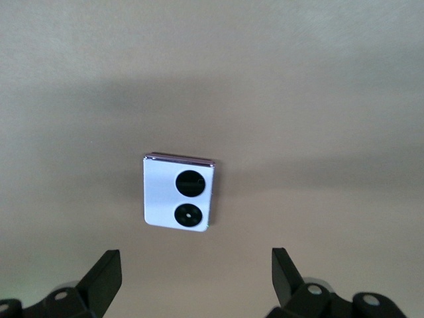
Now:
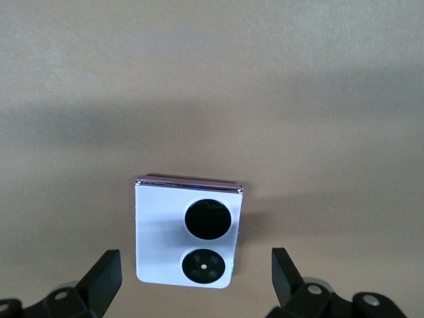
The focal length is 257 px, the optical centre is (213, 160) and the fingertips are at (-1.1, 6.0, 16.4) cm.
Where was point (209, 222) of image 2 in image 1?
[191, 186]
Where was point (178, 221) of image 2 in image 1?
[171, 184]
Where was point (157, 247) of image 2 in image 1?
[157, 200]
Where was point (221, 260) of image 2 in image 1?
[200, 211]
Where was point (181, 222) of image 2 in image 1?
[173, 185]
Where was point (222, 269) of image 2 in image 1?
[201, 217]
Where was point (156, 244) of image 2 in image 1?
[157, 198]
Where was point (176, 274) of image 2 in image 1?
[170, 219]
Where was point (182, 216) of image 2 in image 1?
[173, 180]
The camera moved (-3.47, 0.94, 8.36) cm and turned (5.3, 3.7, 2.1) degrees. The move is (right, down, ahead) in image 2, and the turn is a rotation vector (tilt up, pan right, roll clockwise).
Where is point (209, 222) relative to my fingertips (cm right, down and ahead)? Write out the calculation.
In image 1: (191, 186)
Lens distortion: small
Without the rotation = (191, 186) rotated by (-5.3, -3.7, -2.1) degrees = (175, 212)
Disparity in x = 175 - 209 = -34 px
Pixels from centre = 175 - 213 = -38 px
Depth = (focal length * move right - pixels from centre * move ahead) / disparity = (257 * (-3.47) - (-38) * 8.36) / (-34) = (-891.79 - (-317.68)) / (-34) = -574.11 / (-34) = 16.9 cm
Right of the camera = (x - centre x) * depth / focal length = (209 - 213) * 16.9 / 257 = -0.3 cm
Down from the camera = (y - centre y) * depth / focal length = (222 - 160) * 16.9 / 257 = 4.1 cm
From the fingertips = (right, down, depth) - fingertips = (-0.3, 4.1, 16.9) - (-1.1, 6.0, 16.4) = (0.8, -1.9, 0.5) cm
Between the fingers? maybe
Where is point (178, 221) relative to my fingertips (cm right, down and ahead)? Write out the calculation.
In image 1: (171, 184)
Lens distortion: small
Without the rotation = (171, 184) rotated by (-5.3, -3.7, -2.1) degrees = (154, 211)
Disparity in x = 154 - 178 = -24 px
Pixels from centre = 154 - 213 = -59 px
Depth = (focal length * move right - pixels from centre * move ahead) / disparity = (257 * (-3.47) - (-59) * 8.36) / (-24) = (-891.79 - (-493.24)) / (-24) = -398.55 / (-24) = 16.6 cm
Right of the camera = (x - centre x) * depth / focal length = (178 - 213) * 16.6 / 257 = -2.3 cm
Down from the camera = (y - centre y) * depth / focal length = (221 - 160) * 16.6 / 257 = 3.9 cm
From the fingertips = (right, down, depth) - fingertips = (-2.3, 3.9, 16.6) - (-1.1, 6.0, 16.4) = (-1.2, -2.1, 0.2) cm
Between the fingers? no
